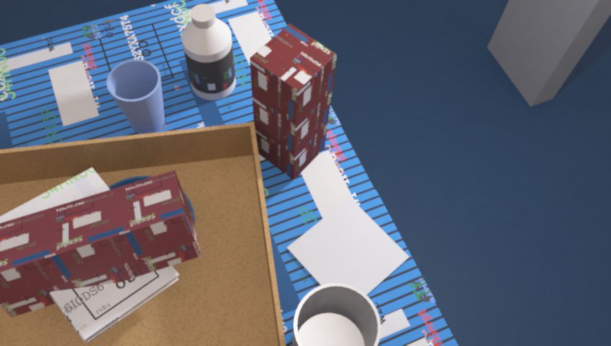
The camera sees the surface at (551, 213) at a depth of 182.0 centimeters.
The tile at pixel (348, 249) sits 73.7 centimeters from the camera.
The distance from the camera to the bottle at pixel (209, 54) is 75.8 centimeters.
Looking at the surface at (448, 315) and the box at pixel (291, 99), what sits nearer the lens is the box at pixel (291, 99).
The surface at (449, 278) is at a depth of 170.4 centimeters.
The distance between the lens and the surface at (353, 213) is 76.2 centimeters.
